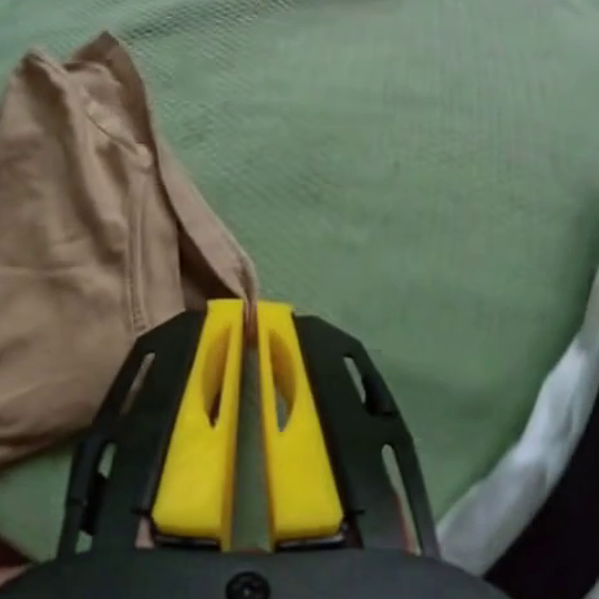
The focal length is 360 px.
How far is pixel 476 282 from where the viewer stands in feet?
0.63

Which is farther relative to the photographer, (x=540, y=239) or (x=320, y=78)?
(x=320, y=78)

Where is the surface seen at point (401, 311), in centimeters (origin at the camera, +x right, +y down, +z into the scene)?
(5.5, 0.6, 19.2)

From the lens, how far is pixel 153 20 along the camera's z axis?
0.25m

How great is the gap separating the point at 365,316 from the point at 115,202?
0.522 feet

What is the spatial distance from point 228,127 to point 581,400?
0.25 metres

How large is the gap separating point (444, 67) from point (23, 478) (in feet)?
1.37

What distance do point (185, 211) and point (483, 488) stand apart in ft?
0.67

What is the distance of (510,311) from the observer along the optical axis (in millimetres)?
186

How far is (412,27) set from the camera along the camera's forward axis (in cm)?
23.9

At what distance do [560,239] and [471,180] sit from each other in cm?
6.7

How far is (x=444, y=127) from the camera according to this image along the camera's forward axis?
215 millimetres

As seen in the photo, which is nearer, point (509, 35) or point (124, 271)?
point (124, 271)

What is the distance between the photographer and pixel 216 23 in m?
0.25

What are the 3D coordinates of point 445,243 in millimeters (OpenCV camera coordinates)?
(83, -32, 197)

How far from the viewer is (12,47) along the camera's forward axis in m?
0.26

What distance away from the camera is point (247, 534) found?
17.4 cm

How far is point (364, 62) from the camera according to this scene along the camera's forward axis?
231 millimetres

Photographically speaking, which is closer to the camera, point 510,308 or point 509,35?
point 510,308

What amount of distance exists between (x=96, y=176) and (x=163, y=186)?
4.7 centimetres

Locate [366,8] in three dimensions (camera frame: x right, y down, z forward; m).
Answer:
(0.061, -0.240, 0.245)
